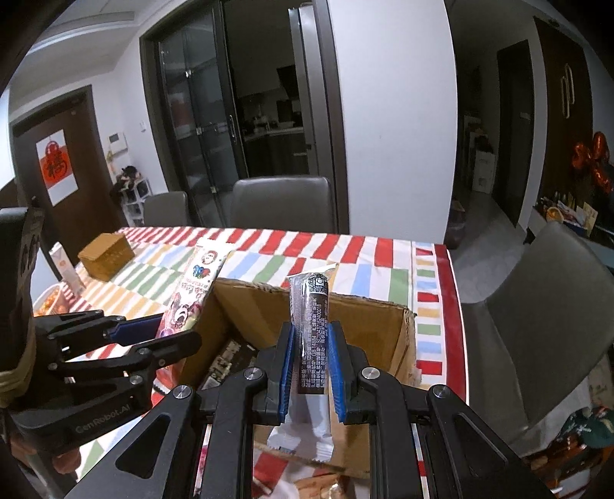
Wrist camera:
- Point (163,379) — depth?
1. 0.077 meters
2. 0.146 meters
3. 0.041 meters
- 2.
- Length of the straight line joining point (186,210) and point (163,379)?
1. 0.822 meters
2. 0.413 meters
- 1.
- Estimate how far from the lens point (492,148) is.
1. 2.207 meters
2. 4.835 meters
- 1.
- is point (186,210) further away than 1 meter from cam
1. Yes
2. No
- 2.
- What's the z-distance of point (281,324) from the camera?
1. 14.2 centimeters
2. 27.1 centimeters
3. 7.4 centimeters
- 2.
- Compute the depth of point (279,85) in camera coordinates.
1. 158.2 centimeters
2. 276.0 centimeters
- 2.
